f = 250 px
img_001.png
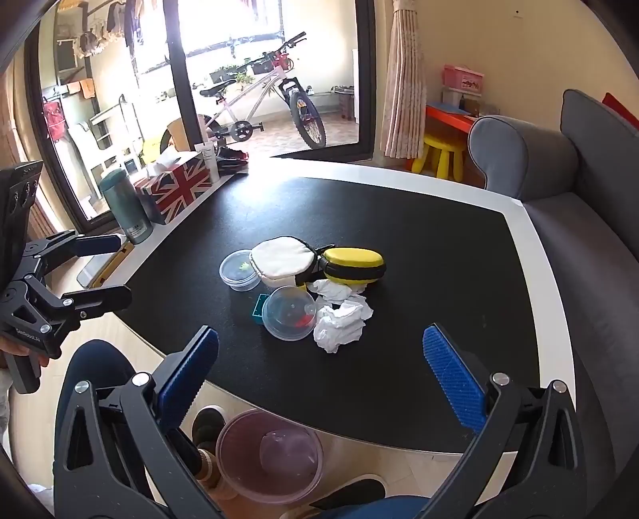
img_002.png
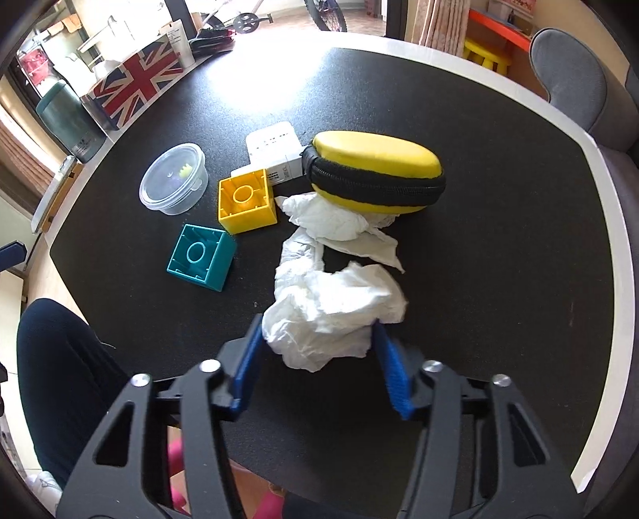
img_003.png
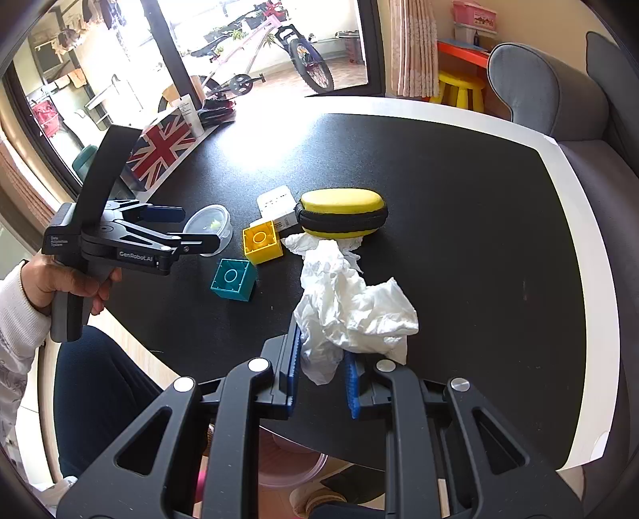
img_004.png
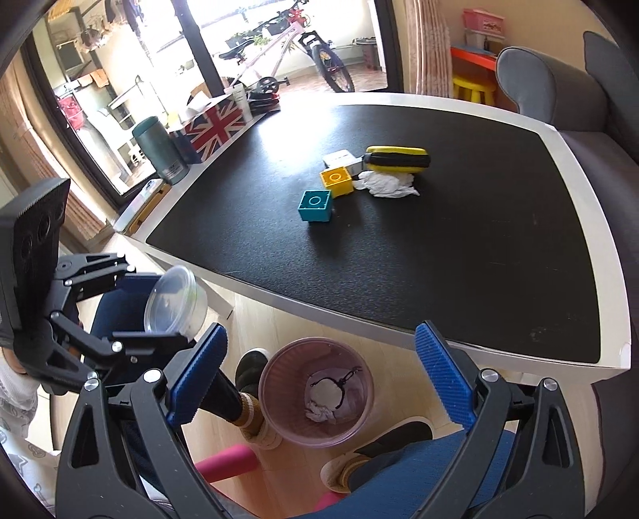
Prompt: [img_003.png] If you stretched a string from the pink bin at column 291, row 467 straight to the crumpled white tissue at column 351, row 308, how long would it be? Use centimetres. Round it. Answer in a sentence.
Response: The pink bin at column 291, row 467 and the crumpled white tissue at column 351, row 308 are 52 cm apart.

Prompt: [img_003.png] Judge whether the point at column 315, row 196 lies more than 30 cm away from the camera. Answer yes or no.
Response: No

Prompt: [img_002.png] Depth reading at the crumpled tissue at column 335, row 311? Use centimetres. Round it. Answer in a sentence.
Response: The crumpled tissue at column 335, row 311 sits 9 cm from the camera.

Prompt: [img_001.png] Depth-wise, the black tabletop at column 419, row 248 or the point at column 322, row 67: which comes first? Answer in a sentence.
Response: When the black tabletop at column 419, row 248 and the point at column 322, row 67 are compared by distance to the camera, the closer is the black tabletop at column 419, row 248.

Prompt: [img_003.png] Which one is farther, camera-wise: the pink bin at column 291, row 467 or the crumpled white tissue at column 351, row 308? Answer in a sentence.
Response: From the camera's viewpoint, the farther of the pink bin at column 291, row 467 and the crumpled white tissue at column 351, row 308 is the pink bin.

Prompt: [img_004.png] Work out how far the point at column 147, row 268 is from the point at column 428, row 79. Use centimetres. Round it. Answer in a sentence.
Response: The vector from the point at column 147, row 268 to the point at column 428, row 79 has a length of 181 cm.

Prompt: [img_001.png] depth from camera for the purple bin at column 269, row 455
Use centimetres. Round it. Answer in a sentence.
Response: The purple bin at column 269, row 455 has a depth from the camera of 47 cm.

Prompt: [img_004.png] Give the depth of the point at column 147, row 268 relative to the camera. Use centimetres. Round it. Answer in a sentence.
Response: Along the camera's viewing axis, the point at column 147, row 268 is 103 cm out.

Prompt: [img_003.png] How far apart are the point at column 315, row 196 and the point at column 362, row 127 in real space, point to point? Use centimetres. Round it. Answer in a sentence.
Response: The vector from the point at column 315, row 196 to the point at column 362, row 127 has a length of 22 cm.

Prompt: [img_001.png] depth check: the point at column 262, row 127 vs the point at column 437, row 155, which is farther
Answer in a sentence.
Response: Given the point at column 262, row 127 and the point at column 437, row 155, the farther one from the lens is the point at column 262, row 127.

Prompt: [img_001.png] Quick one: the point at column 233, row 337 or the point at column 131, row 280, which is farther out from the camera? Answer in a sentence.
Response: As for the point at column 131, row 280 and the point at column 233, row 337, the farther away is the point at column 131, row 280.

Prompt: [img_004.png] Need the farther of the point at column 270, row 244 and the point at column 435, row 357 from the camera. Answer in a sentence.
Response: When the point at column 270, row 244 and the point at column 435, row 357 are compared by camera distance, the farther is the point at column 270, row 244.

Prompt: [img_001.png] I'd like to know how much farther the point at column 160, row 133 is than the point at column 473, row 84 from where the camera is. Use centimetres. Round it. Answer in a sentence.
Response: With the point at column 473, row 84 set to zero depth, the point at column 160, row 133 sits at 124 cm.

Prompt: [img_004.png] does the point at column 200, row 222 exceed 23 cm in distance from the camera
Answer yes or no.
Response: Yes

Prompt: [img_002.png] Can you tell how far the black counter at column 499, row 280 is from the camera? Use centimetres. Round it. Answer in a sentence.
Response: In camera coordinates, the black counter at column 499, row 280 has a depth of 13 cm.

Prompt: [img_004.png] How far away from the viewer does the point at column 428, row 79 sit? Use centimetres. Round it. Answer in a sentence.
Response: In camera coordinates, the point at column 428, row 79 has a depth of 99 cm.

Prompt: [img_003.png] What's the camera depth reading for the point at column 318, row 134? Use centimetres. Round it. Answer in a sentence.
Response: The estimated depth of the point at column 318, row 134 from the camera is 35 cm.

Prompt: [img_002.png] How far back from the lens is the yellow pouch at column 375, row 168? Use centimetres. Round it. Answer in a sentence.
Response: The yellow pouch at column 375, row 168 has a depth from the camera of 10 cm.

